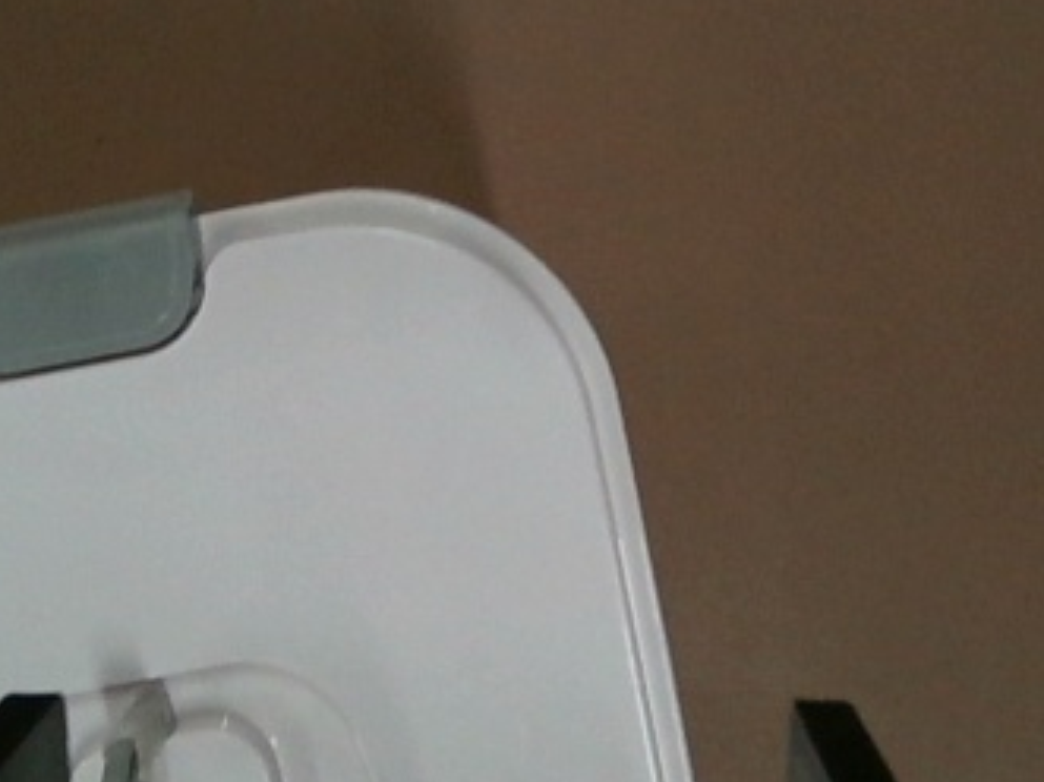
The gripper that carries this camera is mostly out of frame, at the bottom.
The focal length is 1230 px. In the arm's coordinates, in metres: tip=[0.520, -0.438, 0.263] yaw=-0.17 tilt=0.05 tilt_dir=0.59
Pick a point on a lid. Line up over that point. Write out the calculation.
Lid: pixel (345, 518)
Where the gripper would land: (444, 548)
Error right in the picture ~ -0.023 m
Error up in the picture ~ 0.007 m
Picture right, in the arm's axes = (cos(yaw), sin(yaw)) = (cos(-0.17), sin(-0.17)) = (0.986, -0.169)
Picture up, in the arm's axes = (-sin(yaw), cos(yaw)) = (0.169, 0.986)
Move = error right * picture right + error up * picture up = -0.023 * (0.986, -0.169) + 0.007 * (0.169, 0.986) = (-0.021, 0.011) m
Goal = tip + move = (0.520, -0.438) + (-0.021, 0.011) = (0.499, -0.427) m
Distance to move = sqrt((-0.021)**2 + 0.011**2) = 0.024 m
Lined up already (within 0.02 m)? 0.024 >= 0.02, so no
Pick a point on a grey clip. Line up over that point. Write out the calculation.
Grey clip: pixel (86, 288)
Where the gripper would land: (444, 548)
Error right in the picture ~ -0.077 m
Error up in the picture ~ 0.061 m
Picture right, in the arm's axes = (cos(yaw), sin(yaw)) = (cos(-0.17), sin(-0.17)) = (0.986, -0.169)
Picture up, in the arm's axes = (-sin(yaw), cos(yaw)) = (0.169, 0.986)
Move = error right * picture right + error up * picture up = -0.077 * (0.986, -0.169) + 0.061 * (0.169, 0.986) = (-0.066, 0.073) m
Goal = tip + move = (0.520, -0.438) + (-0.066, 0.073) = (0.454, -0.365) m
Distance to move = sqrt((-0.066)**2 + 0.073**2) = 0.098 m
Lined up already (within 0.02 m)? 0.098 >= 0.02, so no
